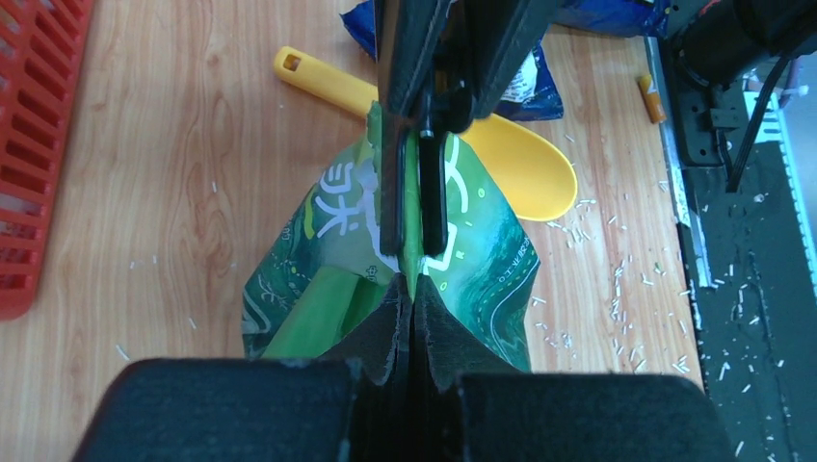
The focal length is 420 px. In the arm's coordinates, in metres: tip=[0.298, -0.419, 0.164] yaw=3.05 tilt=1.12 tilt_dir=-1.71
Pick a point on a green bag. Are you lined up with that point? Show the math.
Green bag: at (325, 271)
Going straight down, the gripper lands at: (388, 307)
Error right in the image ≈ -0.032 m
Error up in the image ≈ 0.004 m
Image right, in the arm's axes = (cos(yaw), sin(yaw)) = (cos(3.05), sin(3.05)) = (-0.996, 0.091)
Image up, in the arm's axes = (-sin(yaw), cos(yaw)) = (-0.091, -0.996)
Move = error right × image right + error up × image up = -0.032 × (-0.996, 0.091) + 0.004 × (-0.091, -0.996) = (0.032, -0.007) m
Goal = tip + move = (0.298, -0.419) + (0.032, -0.007) = (0.330, -0.426) m
Length of the move = √(0.032² + (-0.007)²) = 0.033 m
Lined up (within 0.02 m)? 0.033 ≥ 0.02, so no
